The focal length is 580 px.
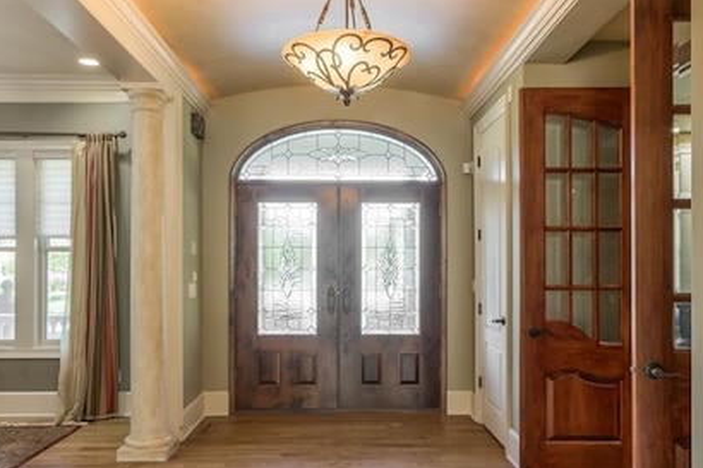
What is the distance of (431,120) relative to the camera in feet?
17.2

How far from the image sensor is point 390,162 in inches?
210

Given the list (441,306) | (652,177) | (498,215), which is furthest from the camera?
(441,306)

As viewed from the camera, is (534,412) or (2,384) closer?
(534,412)

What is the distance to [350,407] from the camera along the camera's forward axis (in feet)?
17.1

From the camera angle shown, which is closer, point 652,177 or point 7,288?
point 652,177

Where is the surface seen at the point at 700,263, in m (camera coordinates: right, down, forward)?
(1.15, 0.10, 1.93)

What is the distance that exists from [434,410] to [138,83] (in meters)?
3.60

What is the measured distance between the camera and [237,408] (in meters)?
5.17

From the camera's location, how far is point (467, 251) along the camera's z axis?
519 cm

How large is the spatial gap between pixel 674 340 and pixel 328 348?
11.1 ft

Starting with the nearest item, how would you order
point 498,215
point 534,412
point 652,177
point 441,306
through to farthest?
point 652,177, point 534,412, point 498,215, point 441,306

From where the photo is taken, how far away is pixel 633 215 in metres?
2.25

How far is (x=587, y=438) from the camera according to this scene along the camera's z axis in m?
3.54

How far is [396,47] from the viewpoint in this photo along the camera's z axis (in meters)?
2.70

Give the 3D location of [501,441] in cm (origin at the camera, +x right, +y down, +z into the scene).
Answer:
(108, 150, 418)

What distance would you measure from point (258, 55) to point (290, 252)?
1794 millimetres

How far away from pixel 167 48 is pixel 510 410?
335 centimetres

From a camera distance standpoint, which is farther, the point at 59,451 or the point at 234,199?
the point at 234,199

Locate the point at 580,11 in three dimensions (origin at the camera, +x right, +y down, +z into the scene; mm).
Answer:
(1139, -1106, 2947)

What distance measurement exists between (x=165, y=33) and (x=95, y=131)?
5.48ft

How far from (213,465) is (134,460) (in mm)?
535

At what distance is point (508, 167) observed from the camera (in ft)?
13.1
